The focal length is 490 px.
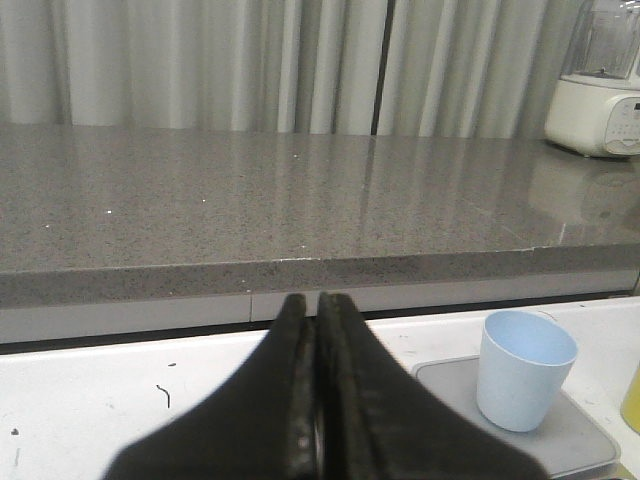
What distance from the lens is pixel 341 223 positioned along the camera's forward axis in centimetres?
67.1

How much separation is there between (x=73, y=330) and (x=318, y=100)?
76.6 cm

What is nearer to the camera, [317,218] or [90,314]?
[90,314]

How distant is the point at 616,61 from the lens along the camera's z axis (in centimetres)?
120.8

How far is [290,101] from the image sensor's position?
3.645 ft

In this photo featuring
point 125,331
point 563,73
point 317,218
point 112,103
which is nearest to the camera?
point 125,331

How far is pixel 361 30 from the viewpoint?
111.3 cm

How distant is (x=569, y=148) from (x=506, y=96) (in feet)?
0.698

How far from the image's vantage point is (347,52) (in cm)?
113.5

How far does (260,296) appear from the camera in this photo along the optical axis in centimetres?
57.5

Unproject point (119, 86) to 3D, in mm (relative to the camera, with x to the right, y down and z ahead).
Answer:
(-418, -277, 1033)

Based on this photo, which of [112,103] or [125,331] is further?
[112,103]

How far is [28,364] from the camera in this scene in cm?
50.3

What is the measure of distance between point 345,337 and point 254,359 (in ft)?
0.058

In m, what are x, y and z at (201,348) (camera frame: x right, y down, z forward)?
(-0.132, 0.143, 0.550)

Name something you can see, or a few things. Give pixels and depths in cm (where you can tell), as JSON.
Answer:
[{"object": "cup", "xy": [525, 365], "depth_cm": 38.6}, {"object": "white appliance", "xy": [600, 90], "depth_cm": 111.2}, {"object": "scale", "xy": [450, 401]}]

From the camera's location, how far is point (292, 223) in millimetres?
656

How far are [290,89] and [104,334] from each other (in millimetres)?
713
